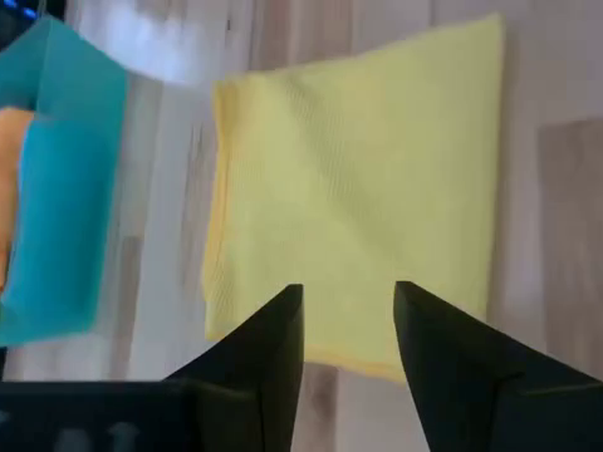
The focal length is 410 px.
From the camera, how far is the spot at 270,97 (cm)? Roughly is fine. around 22 cm
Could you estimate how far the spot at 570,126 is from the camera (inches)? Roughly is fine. around 6 in
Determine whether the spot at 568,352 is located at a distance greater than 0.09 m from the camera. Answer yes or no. yes
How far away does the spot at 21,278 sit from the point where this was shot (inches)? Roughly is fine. around 12 in
